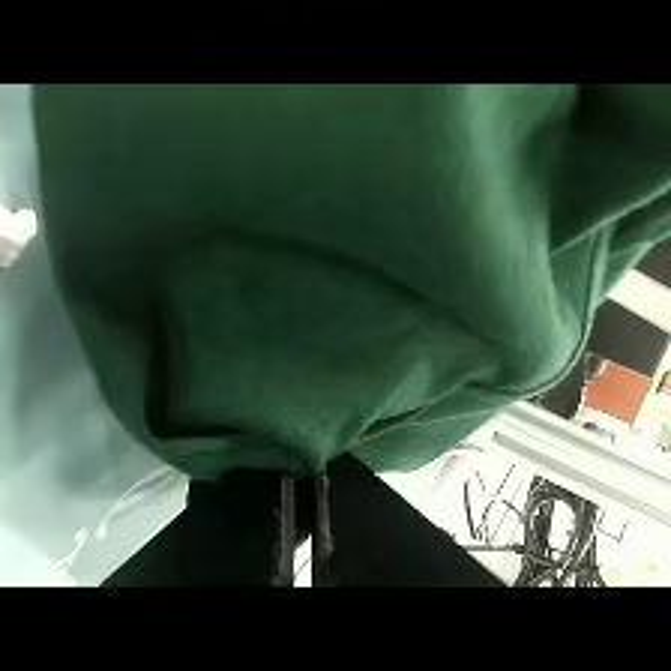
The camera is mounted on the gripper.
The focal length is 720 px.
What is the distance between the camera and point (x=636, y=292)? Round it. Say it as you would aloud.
nineteen inches

